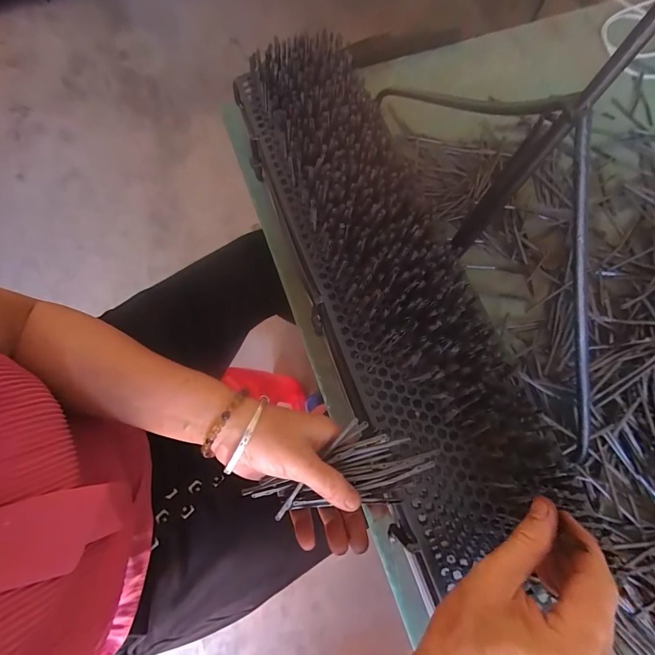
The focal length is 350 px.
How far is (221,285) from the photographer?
0.580 metres

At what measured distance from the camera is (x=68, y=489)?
8.92 inches

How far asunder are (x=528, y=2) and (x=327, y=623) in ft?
6.380

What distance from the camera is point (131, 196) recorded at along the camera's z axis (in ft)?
3.616

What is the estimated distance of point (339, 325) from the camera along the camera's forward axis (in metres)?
0.316

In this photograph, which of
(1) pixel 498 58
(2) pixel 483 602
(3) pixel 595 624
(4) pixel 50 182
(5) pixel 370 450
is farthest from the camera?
(4) pixel 50 182

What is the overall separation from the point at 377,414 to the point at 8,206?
5.112 feet

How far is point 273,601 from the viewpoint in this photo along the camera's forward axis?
32.98 inches

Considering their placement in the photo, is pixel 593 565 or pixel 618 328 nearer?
pixel 593 565

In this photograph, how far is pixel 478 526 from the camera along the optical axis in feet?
0.880

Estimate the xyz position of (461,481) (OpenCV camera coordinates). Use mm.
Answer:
(109, 125, 280)

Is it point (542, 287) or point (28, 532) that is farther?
point (542, 287)

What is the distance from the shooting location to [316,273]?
0.332 metres

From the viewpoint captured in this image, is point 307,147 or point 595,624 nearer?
point 595,624

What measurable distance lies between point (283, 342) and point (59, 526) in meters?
0.763

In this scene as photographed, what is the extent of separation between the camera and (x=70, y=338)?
0.282 meters

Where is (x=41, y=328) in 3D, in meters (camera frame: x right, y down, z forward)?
(-0.231, 0.001, 0.280)

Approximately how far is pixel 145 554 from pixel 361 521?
20.7cm

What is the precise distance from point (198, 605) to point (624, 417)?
1.574ft

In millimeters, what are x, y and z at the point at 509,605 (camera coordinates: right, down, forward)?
(97, 148, 184)

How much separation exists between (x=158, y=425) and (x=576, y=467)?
40.3 cm

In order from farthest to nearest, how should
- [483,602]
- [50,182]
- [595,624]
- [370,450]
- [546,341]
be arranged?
[50,182], [546,341], [370,450], [483,602], [595,624]

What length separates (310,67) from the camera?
1.225 ft
